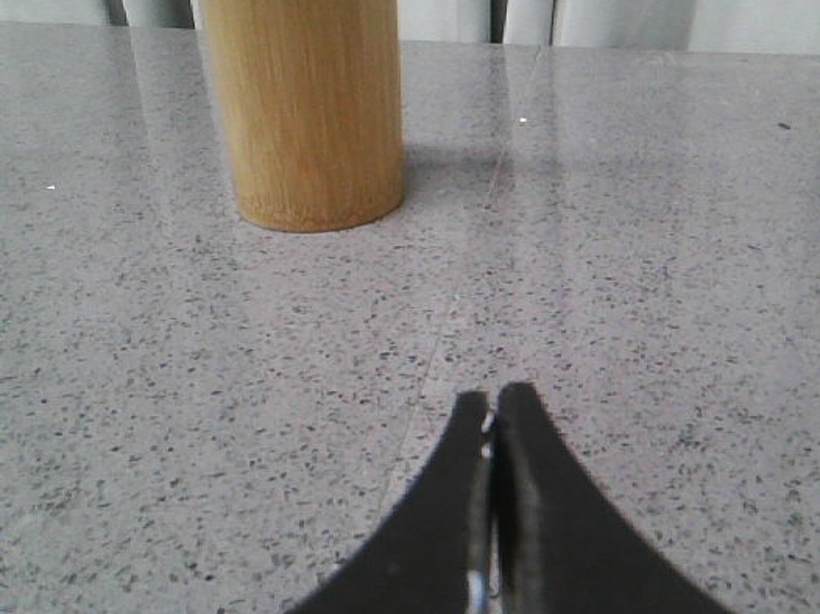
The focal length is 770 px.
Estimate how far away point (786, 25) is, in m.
0.640
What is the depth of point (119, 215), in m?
0.356
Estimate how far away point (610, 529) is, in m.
0.076
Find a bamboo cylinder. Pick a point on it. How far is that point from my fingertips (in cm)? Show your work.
Where the fingertips would meet: pixel (513, 446), depth ≈ 11.7 cm
Bamboo cylinder: pixel (303, 63), depth ≈ 30.5 cm
Ahead = object depth - fingertip depth = 30.5 - 11.7 = 18.8 cm
Right of the fingertips ≈ -7.8 cm
Down from the fingertips ≈ -10.0 cm
Total distance = sqrt(ahead^2 + right^2 + down^2) = sqrt(18.8^2 + (-7.8)^2 + (-10.0)^2) = 22.7 cm
